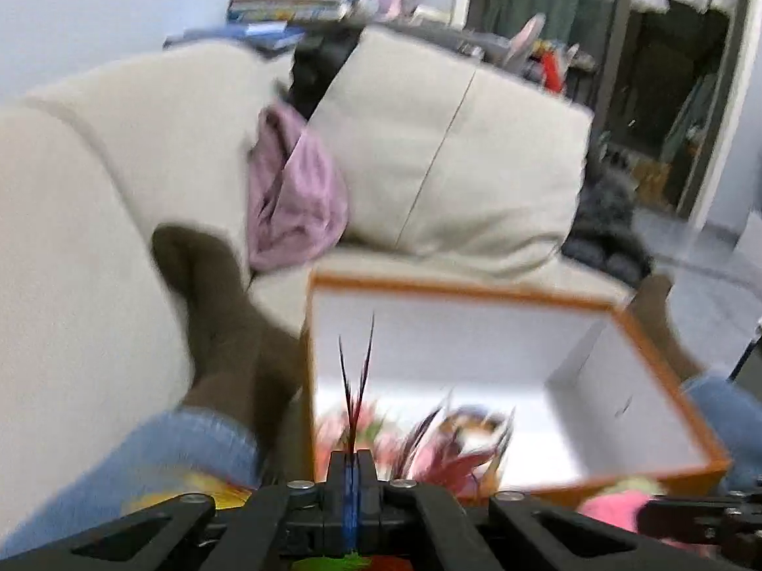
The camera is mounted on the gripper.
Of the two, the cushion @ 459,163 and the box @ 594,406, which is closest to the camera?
The box is closest.
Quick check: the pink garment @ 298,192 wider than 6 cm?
yes
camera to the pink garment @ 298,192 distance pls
The camera is 59.2 cm from the pink garment @ 298,192.
